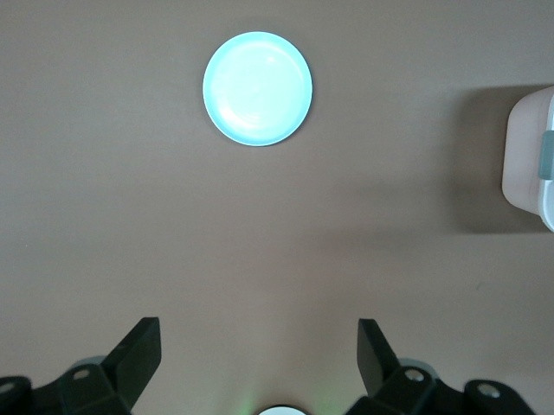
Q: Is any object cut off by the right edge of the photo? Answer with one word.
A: Yes
Q: Where along the depth axis is the light blue plate at (256, 89), counting from the camera, in mm? Answer in a sentence.
A: The camera sees the light blue plate at (256, 89) at a depth of 573 mm.
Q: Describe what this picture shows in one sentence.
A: A light blue round dish and part of a white container with a blue clasp sit on a plain greyish surface, with two black gripper fingers at the bottom of the view.
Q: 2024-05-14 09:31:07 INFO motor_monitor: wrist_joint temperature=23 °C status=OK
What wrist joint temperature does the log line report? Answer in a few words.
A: 23 °C
